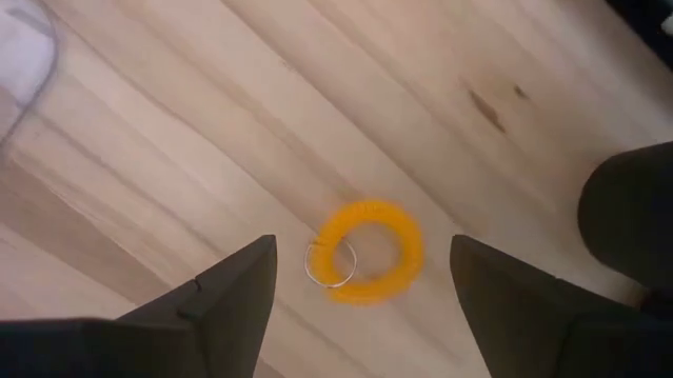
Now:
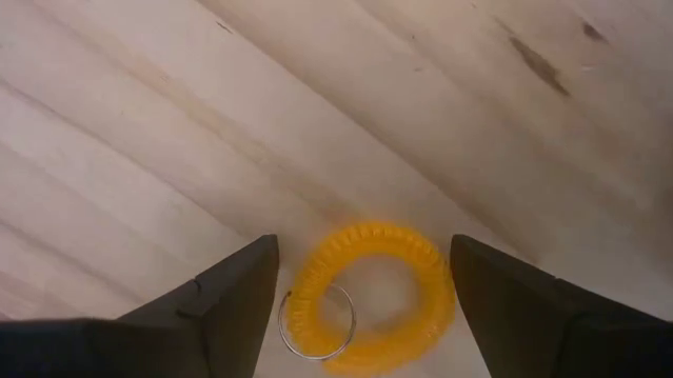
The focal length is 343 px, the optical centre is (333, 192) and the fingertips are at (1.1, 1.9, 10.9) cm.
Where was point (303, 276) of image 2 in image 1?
[321, 230]
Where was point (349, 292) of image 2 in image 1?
[352, 246]
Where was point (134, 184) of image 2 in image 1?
[212, 160]
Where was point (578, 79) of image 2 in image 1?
[512, 122]
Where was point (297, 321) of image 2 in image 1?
[316, 260]
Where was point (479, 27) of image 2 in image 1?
[449, 81]
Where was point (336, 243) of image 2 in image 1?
[346, 212]
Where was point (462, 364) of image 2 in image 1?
[425, 303]
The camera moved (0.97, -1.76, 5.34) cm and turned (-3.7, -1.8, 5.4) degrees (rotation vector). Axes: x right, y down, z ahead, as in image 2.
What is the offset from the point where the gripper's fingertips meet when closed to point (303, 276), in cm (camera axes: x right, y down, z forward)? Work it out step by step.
Match in image 1: (321, 230)
Lens distortion: small
With the camera's turn undone = (321, 230) rotated by (3.7, 1.8, -5.4) degrees = (334, 208)
Disparity in y = 208 - 276 = -68 px
Pixels from centre = 208 - 192 = 16 px
Depth = (focal length · move down - pixels from centre · move ahead) / disparity = (343 · (-1.76) - 16 · 5.34) / (-68) = (-603.68 - 85.44) / (-68) = -689.12 / (-68) = 10.1 cm
Right of the camera = (x - centre x) · depth / focal length = (303 - 333) · 10.1 / 343 = -0.9 cm
Down from the camera = (y - centre y) · depth / focal length = (276 - 192) · 10.1 / 343 = 2.5 cm
From the fingertips = (right, down, depth) - fingertips = (-0.9, 2.5, 10.1) - (1.1, 1.9, 10.9) = (-2.0, 0.6, -0.8) cm
Between the fingers? yes
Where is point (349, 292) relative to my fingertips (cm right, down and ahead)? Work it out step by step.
Match in image 1: (352, 246)
Lens distortion: small
With the camera's turn undone = (352, 246) rotated by (3.7, 1.8, -5.4) degrees = (367, 221)
Disparity in y = 221 - 292 = -71 px
Pixels from centre = 221 - 192 = 29 px
Depth = (focal length · move down - pixels from centre · move ahead) / disparity = (343 · (-1.76) - 29 · 5.34) / (-71) = (-603.68 - 154.86) / (-71) = -758.54 / (-71) = 10.7 cm
Right of the camera = (x - centre x) · depth / focal length = (349 - 333) · 10.7 / 343 = 0.5 cm
Down from the camera = (y - centre y) · depth / focal length = (292 - 192) · 10.7 / 343 = 3.1 cm
From the fingertips = (right, down, depth) - fingertips = (0.5, 3.1, 10.7) - (1.1, 1.9, 10.9) = (-0.6, 1.2, -0.2) cm
Between the fingers? maybe
